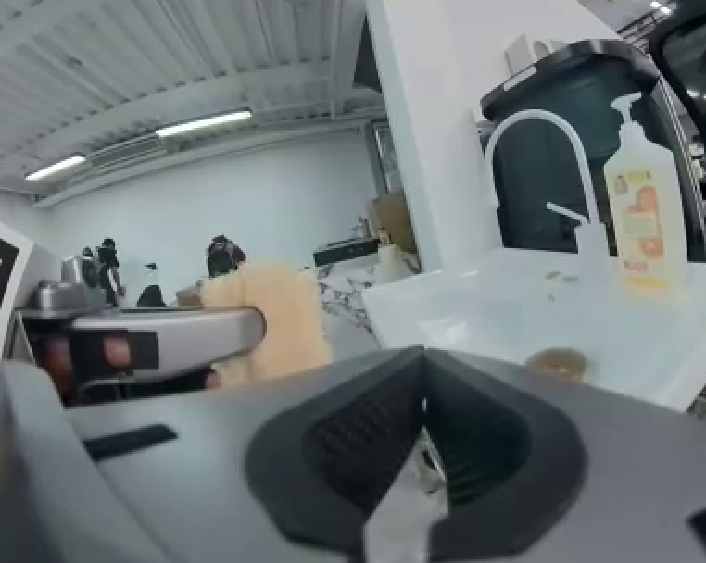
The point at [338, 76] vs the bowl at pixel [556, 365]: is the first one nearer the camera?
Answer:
nope
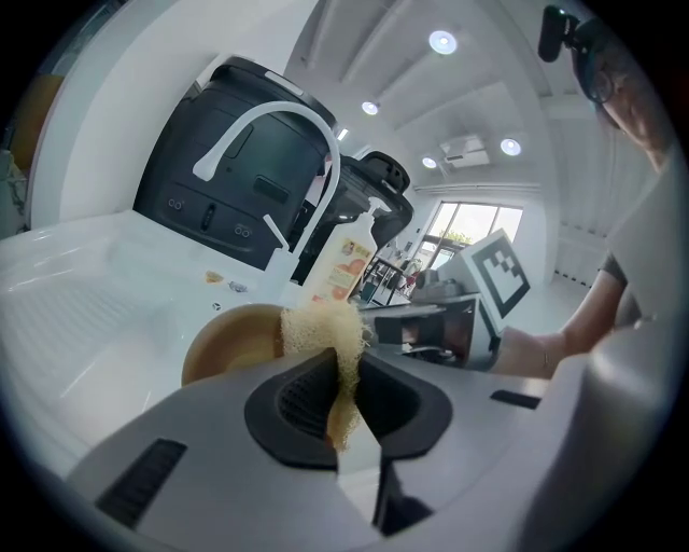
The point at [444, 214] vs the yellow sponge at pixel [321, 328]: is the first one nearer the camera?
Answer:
nope
